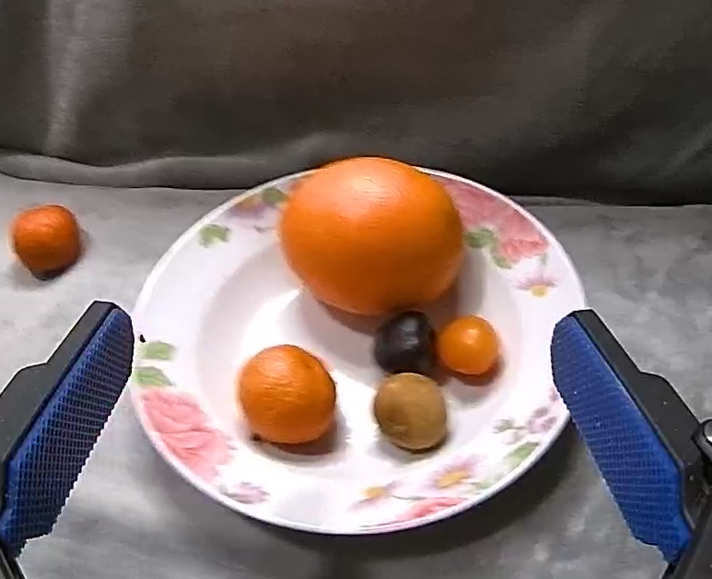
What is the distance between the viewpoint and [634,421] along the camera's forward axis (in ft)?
0.27

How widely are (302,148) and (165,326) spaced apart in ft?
0.44

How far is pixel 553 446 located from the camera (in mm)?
201

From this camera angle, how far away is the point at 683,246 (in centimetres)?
25.3

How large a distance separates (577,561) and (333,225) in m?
0.15

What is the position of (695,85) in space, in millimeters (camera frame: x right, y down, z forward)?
(166, -89, 226)

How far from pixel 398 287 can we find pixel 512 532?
0.334 ft

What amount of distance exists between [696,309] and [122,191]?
32.3 centimetres

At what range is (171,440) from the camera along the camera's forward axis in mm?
187

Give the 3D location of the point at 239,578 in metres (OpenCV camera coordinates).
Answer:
(-0.038, 0.103, 0.178)

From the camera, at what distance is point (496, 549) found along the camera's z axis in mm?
179

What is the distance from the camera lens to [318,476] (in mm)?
191

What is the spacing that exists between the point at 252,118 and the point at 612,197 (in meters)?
0.20

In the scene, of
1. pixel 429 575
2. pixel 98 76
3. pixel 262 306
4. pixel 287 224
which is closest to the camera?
pixel 429 575

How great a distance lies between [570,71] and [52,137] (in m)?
0.33

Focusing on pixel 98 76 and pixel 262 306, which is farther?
pixel 98 76

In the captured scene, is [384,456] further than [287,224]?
No

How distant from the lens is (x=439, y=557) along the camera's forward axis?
179mm

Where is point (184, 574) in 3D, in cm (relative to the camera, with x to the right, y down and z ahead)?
(-5.8, 10.5, 17.9)

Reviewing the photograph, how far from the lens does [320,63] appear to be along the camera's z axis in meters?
0.26

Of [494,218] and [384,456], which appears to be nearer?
[384,456]

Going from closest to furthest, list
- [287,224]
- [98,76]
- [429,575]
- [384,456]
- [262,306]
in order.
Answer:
[429,575], [384,456], [287,224], [262,306], [98,76]

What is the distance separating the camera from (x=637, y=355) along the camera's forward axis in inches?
8.65
